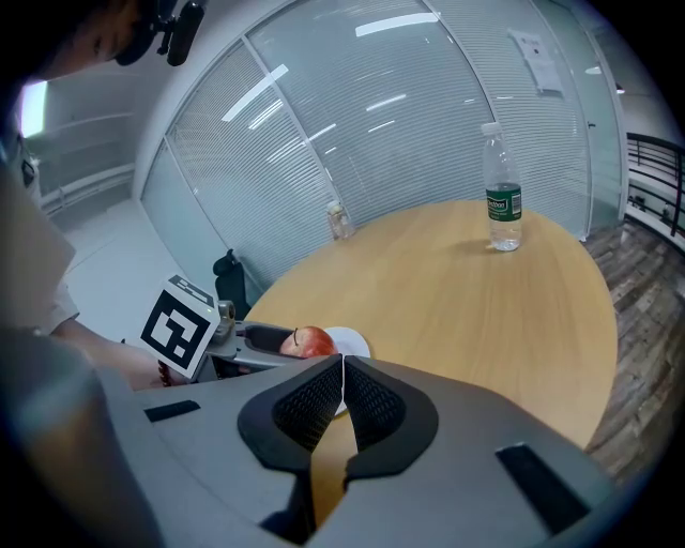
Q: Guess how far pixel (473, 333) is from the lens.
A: Roughly 6.4 in from the viewpoint.
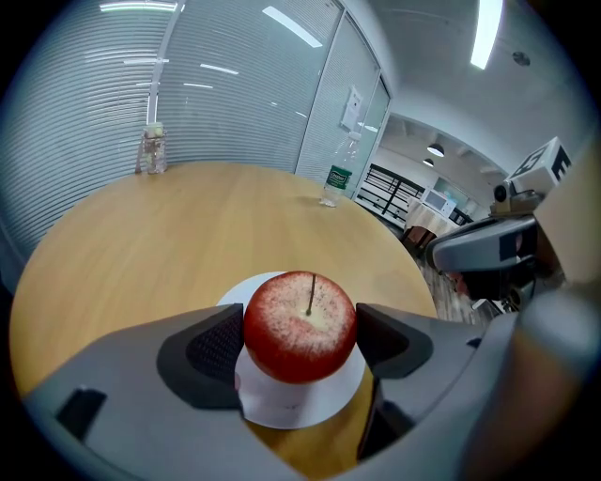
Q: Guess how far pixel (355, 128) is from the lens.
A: Roughly 60.4 in from the viewpoint.
